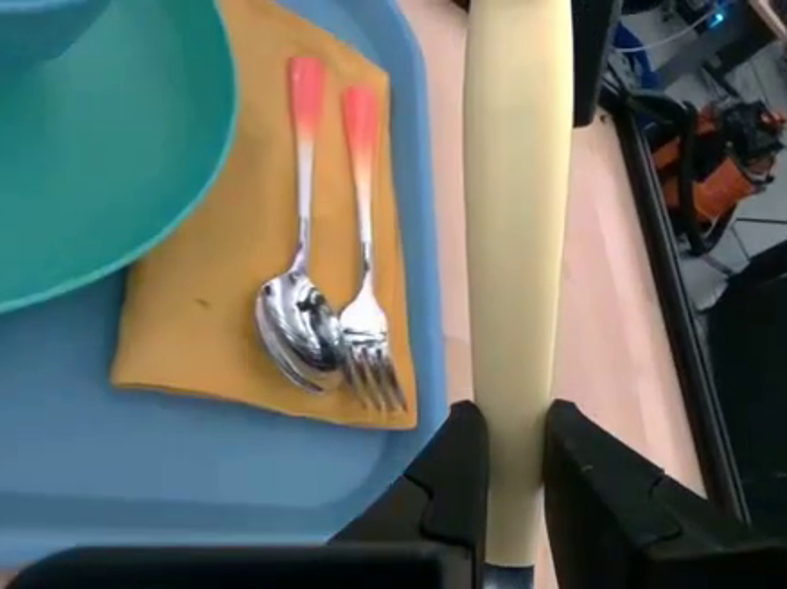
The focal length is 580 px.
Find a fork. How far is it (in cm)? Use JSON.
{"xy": [371, 376], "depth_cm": 25.7}
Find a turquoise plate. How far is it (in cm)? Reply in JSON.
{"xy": [44, 173], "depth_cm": 20.6}
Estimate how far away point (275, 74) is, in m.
0.298
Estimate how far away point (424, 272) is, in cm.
30.0
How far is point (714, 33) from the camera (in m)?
2.693
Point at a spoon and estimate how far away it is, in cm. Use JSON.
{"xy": [299, 329], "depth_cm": 23.1}
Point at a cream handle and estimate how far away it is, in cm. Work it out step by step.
Pixel: (518, 45)
Edges: (469, 282), (557, 282)
Apparent span = 557 - 469 = 88 px
Actual span ≈ 1.6 cm
Depth = focal length * actual span / apparent span = 580 * 1.6 / 88 = 10.5 cm
